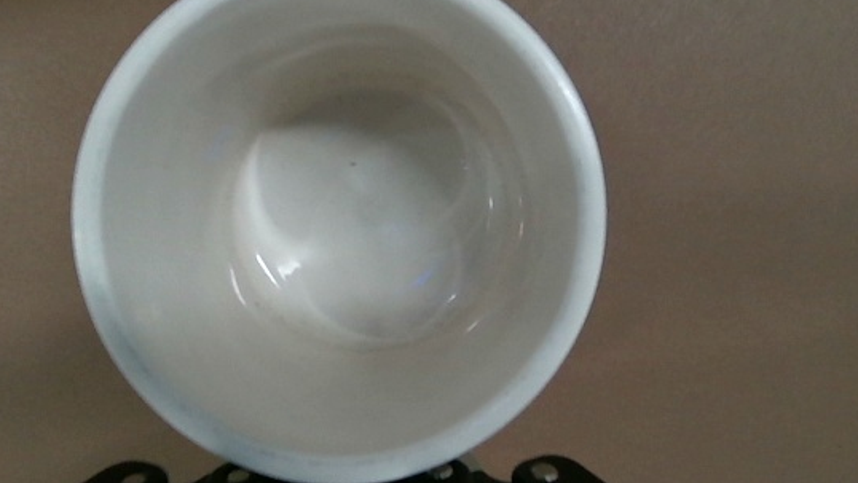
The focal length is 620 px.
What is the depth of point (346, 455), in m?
0.115
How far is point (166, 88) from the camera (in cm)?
12.7
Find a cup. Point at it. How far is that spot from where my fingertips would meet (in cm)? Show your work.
Where the fingertips would meet: pixel (355, 420), depth ~ 16.4 cm
Cup: pixel (340, 184), depth ~ 18.4 cm
Ahead = object depth - fingertip depth = 18.4 - 16.4 = 2.0 cm
Right of the fingertips ~ -0.6 cm
Down from the fingertips ~ -6.3 cm
Straight-line distance = sqrt(ahead**2 + right**2 + down**2) = sqrt(2.0**2 + (-0.6)**2 + (-6.3)**2) = 6.6 cm
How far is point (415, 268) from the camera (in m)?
0.184
